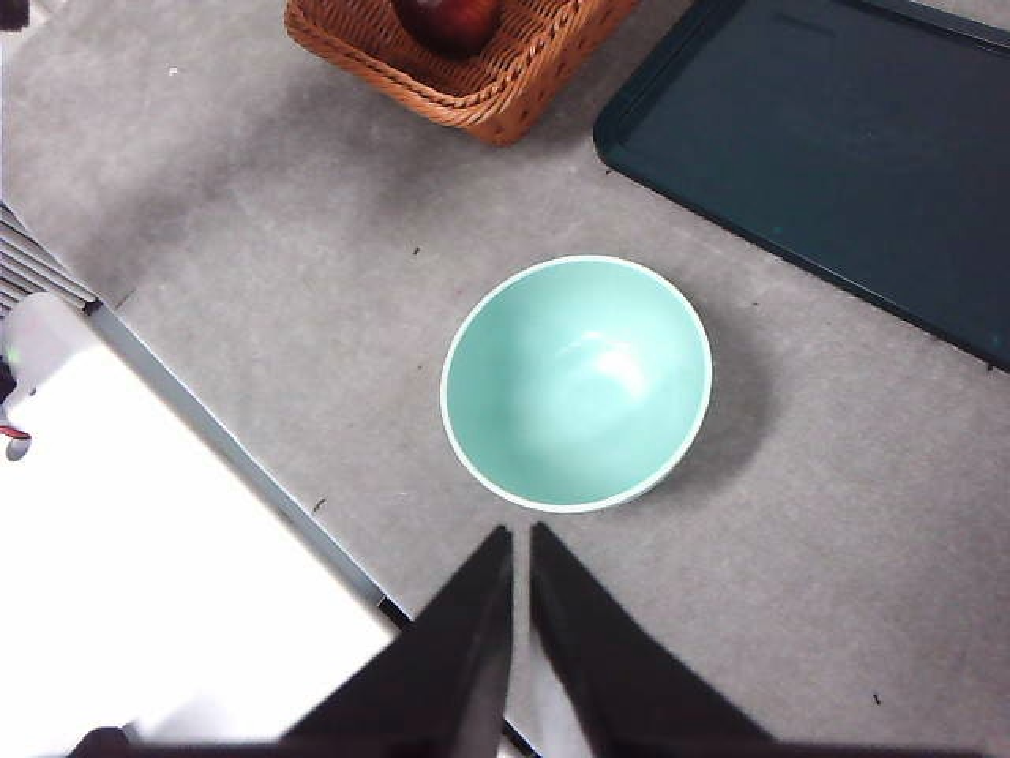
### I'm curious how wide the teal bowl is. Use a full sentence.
The breadth of the teal bowl is about 4.8 in.

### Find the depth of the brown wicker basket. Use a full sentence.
From the viewpoint of this photo, the brown wicker basket is 14.8 in away.

